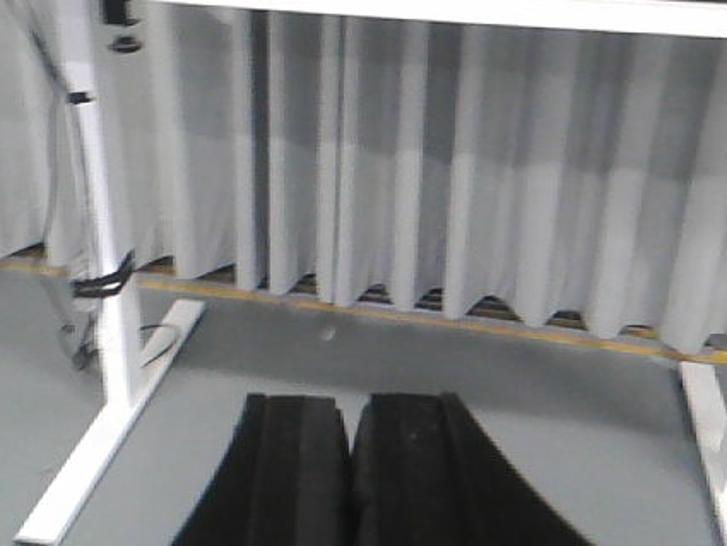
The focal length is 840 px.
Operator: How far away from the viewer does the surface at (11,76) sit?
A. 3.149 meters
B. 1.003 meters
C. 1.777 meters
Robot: C. 1.777 meters
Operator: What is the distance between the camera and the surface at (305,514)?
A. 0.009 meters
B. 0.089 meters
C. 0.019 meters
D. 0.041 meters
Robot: B. 0.089 meters
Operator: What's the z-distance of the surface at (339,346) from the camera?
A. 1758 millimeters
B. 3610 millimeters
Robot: A. 1758 millimeters
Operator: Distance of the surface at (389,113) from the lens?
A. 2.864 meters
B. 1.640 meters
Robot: B. 1.640 meters
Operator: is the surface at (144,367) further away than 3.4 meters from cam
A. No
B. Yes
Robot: A. No
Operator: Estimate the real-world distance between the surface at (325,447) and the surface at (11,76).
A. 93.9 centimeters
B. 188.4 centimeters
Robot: B. 188.4 centimeters
